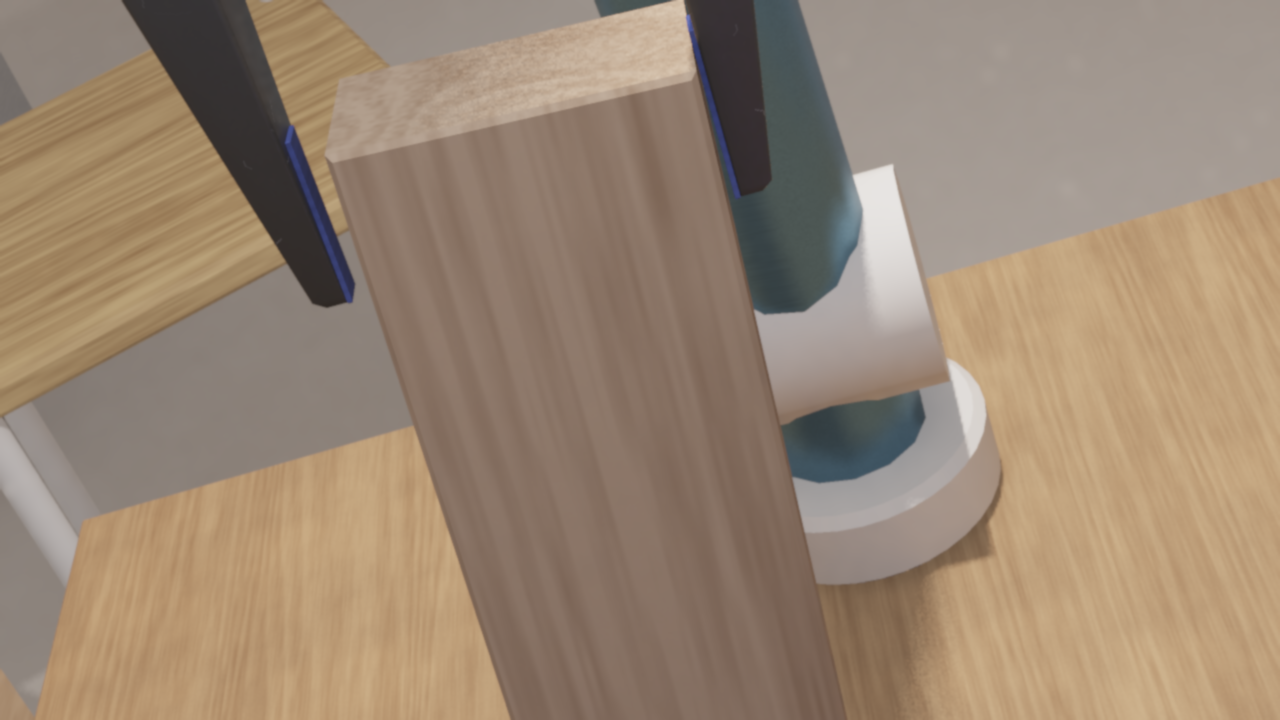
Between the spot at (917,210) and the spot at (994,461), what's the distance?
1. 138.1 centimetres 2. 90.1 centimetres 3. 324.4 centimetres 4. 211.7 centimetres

1. 138.1 centimetres

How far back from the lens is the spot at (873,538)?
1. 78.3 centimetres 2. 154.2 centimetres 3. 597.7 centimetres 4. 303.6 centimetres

1. 78.3 centimetres

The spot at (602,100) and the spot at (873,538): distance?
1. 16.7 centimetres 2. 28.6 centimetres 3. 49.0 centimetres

3. 49.0 centimetres

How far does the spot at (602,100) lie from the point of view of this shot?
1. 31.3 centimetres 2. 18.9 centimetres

1. 31.3 centimetres

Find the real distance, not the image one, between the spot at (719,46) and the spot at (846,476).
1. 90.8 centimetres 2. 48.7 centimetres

2. 48.7 centimetres

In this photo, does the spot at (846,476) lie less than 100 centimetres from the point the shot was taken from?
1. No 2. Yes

2. Yes

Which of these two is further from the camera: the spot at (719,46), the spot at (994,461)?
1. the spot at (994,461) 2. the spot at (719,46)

1. the spot at (994,461)

